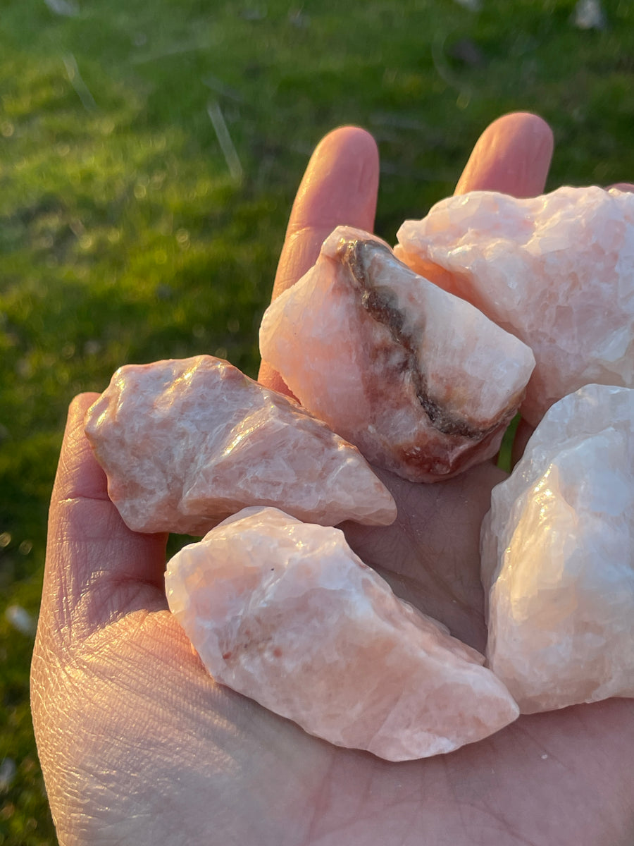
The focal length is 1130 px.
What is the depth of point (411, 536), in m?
0.21
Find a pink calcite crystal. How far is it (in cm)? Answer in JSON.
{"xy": [328, 640], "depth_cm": 17.9}
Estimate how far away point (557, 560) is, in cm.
18.0
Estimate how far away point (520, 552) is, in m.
0.19
